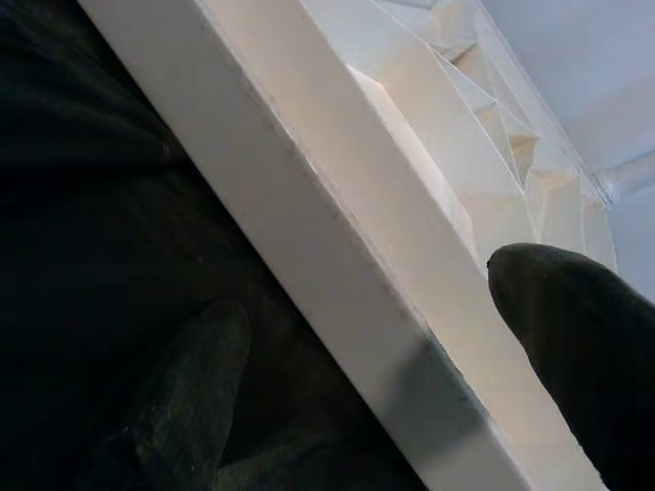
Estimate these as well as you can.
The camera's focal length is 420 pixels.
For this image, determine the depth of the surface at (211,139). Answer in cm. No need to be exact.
Roughly 10 centimetres
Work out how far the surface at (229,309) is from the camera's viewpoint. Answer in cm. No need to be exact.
Roughly 9 centimetres
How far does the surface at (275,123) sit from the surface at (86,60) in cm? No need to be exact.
Roughly 5 centimetres
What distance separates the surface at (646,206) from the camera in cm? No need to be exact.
Roughly 43 centimetres
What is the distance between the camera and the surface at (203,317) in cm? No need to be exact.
Roughly 9 centimetres
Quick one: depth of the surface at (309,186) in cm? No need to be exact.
Roughly 10 centimetres
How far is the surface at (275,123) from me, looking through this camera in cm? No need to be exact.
Roughly 10 centimetres
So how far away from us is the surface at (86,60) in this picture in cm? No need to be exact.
Roughly 10 centimetres
